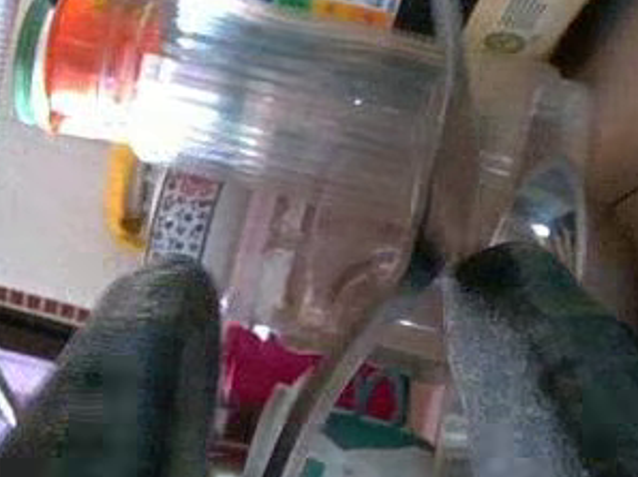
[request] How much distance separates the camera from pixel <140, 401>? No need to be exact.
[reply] 7 cm
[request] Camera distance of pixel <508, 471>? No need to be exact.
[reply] 8 cm
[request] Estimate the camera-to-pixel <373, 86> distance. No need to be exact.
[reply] 42 cm
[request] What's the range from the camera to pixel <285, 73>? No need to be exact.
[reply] 42 cm
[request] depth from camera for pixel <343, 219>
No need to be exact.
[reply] 46 cm
